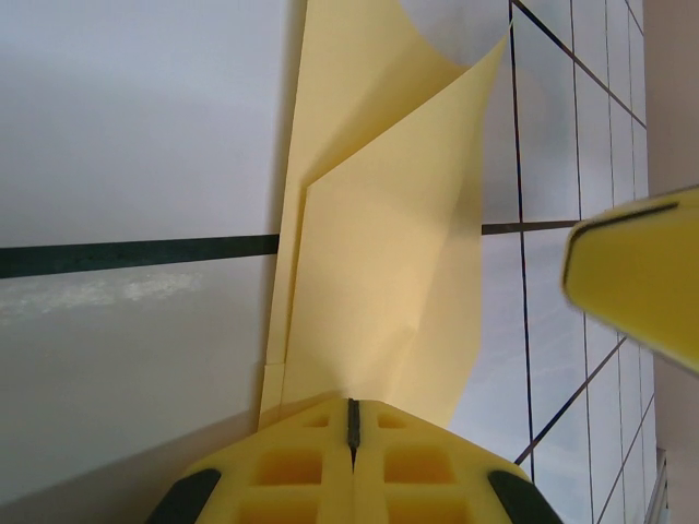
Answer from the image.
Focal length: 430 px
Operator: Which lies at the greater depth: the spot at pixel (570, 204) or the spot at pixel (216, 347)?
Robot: the spot at pixel (570, 204)
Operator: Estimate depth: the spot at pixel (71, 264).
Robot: approx. 6.2 centimeters
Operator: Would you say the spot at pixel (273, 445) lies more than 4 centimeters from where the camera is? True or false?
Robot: true
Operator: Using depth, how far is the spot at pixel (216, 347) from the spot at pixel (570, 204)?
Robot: approx. 23.5 centimeters
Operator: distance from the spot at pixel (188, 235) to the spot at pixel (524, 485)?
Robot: approx. 6.6 centimeters
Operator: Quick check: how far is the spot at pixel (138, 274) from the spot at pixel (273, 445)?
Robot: approx. 3.6 centimeters
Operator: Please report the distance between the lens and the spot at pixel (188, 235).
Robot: approx. 7.5 centimeters
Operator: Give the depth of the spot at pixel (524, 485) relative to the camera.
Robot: approx. 6.0 centimeters
